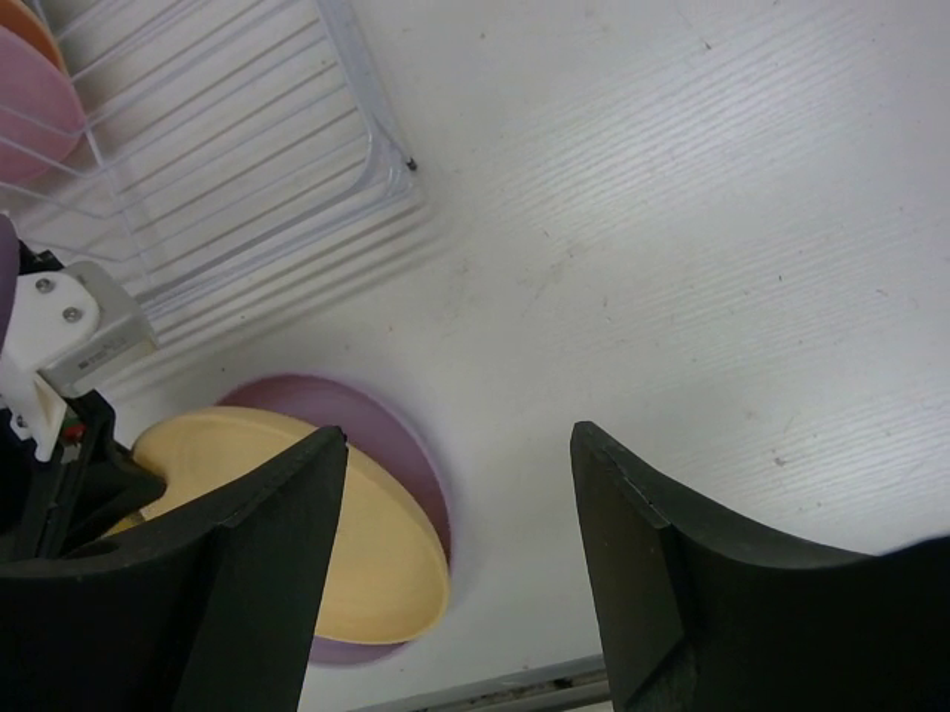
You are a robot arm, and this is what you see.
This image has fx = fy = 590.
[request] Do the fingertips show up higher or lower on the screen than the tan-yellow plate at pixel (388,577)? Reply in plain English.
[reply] In the image, the fingertips appear higher than the tan-yellow plate at pixel (388,577).
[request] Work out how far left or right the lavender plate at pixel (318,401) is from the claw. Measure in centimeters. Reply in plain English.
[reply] The left/right displacement of the lavender plate at pixel (318,401) relative to the tool tip is 9.9 centimetres to the left.
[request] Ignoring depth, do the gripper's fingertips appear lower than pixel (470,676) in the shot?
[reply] No.
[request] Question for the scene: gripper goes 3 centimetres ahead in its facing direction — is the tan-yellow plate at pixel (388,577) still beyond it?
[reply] yes
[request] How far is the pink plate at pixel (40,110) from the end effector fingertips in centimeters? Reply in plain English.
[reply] The Euclidean distance from the gripper fingertips to the pink plate at pixel (40,110) is 37.2 centimetres.
